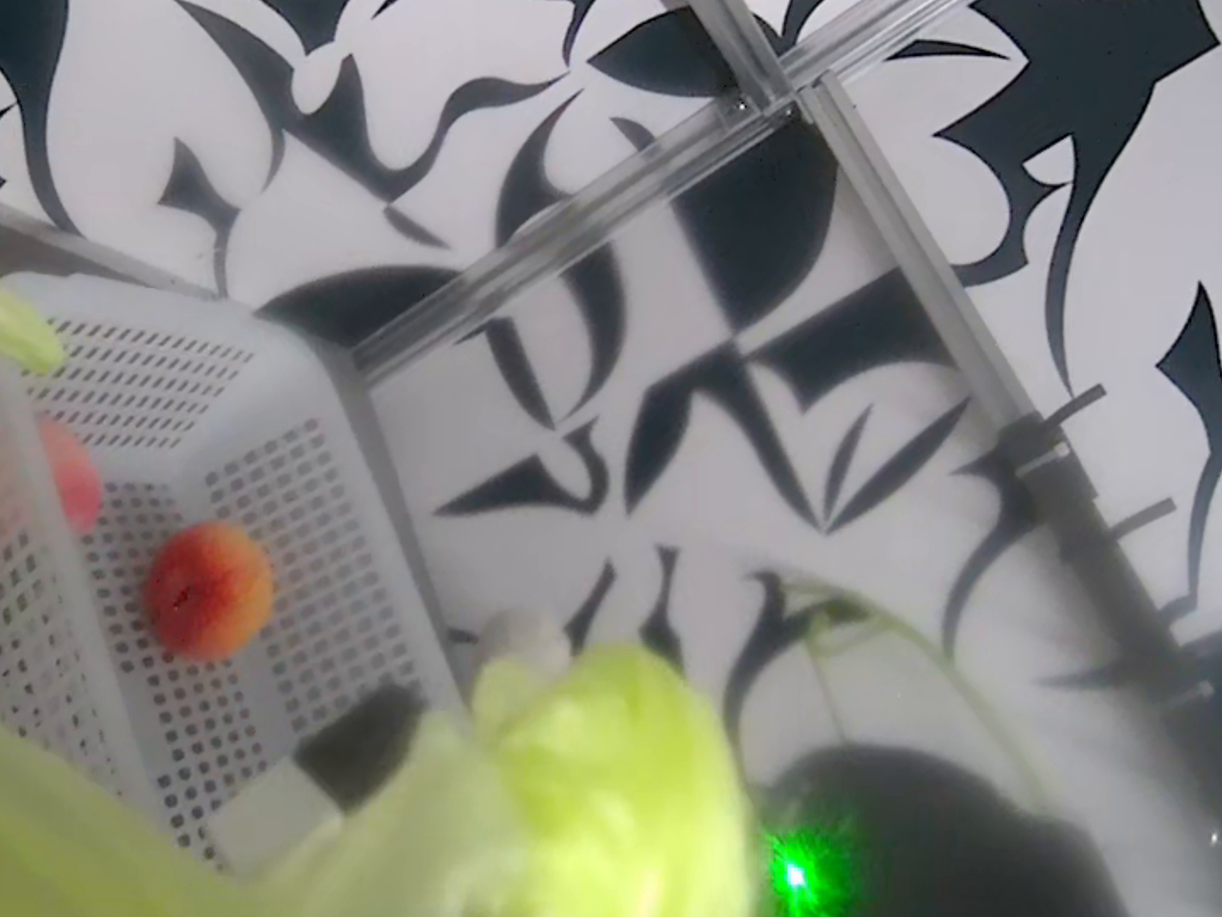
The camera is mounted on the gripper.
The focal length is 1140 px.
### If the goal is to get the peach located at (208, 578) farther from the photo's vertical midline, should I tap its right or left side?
Right

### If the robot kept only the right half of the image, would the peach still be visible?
No

